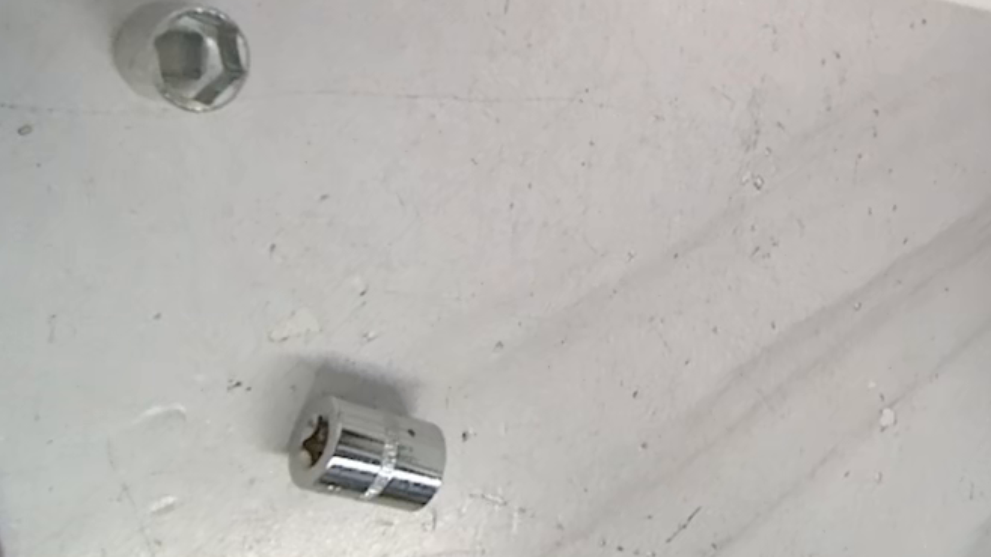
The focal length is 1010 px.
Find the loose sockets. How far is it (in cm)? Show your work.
Pixel: (369, 449)
Edges: (293, 434), (445, 472)
Size in pixels = sqrt((445 - 293)**2 + (472 - 434)**2) = 157 px
Physical size ~ 3.1 cm
Depth = focal length * physical size / size in pixels = 1010 * 3.1 / 157 = 19.9 cm
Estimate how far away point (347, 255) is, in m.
0.201
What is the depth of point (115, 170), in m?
0.170
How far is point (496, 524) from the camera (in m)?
0.235
